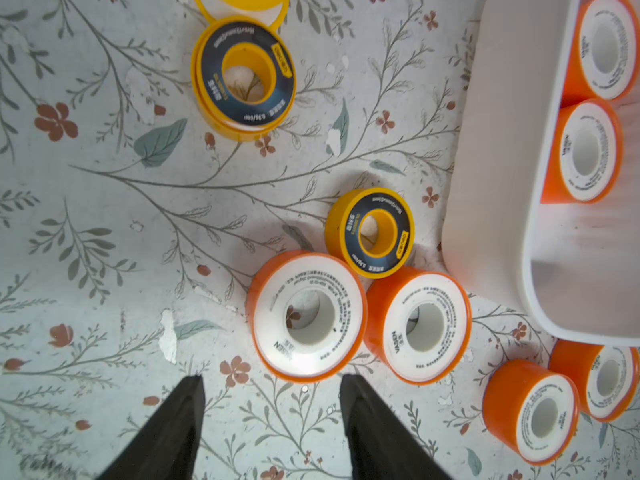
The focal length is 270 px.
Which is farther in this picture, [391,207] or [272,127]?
[391,207]

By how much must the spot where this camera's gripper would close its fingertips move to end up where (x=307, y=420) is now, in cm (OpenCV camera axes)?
(0.5, 6.5, 9.0)

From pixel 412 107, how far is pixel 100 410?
268 millimetres

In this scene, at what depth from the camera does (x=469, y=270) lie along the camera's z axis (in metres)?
0.20

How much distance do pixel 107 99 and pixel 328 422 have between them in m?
0.23

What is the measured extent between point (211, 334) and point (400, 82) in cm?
20.4

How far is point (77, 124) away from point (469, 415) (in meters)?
0.34

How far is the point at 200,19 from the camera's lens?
0.14 meters

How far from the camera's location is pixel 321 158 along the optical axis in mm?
180

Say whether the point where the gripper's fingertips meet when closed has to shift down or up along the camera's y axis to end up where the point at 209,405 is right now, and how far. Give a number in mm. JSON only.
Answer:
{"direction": "down", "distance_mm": 45}

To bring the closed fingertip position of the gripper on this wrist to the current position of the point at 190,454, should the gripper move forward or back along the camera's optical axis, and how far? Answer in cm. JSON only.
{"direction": "back", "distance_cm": 3.5}

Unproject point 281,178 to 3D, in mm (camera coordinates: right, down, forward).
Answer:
(-26, -37, 169)

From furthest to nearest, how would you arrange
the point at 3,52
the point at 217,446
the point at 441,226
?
1. the point at 441,226
2. the point at 3,52
3. the point at 217,446

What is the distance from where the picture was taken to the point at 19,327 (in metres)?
0.12

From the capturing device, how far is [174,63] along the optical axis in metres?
0.14

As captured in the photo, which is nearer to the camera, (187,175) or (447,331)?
(187,175)

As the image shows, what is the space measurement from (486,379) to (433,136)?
196mm

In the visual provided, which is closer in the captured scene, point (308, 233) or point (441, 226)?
point (308, 233)

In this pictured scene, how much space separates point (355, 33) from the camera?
18.3 centimetres

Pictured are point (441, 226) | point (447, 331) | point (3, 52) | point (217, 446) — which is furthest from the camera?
point (441, 226)

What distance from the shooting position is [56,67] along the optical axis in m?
0.12

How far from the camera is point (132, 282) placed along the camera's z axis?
136mm

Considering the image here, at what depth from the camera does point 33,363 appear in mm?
120

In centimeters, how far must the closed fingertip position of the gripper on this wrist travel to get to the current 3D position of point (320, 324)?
8.1

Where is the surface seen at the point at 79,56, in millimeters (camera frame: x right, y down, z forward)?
(-123, -89, 120)

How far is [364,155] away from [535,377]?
21.5cm

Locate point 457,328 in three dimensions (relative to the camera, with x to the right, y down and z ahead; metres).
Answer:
(0.092, 0.057, 0.203)
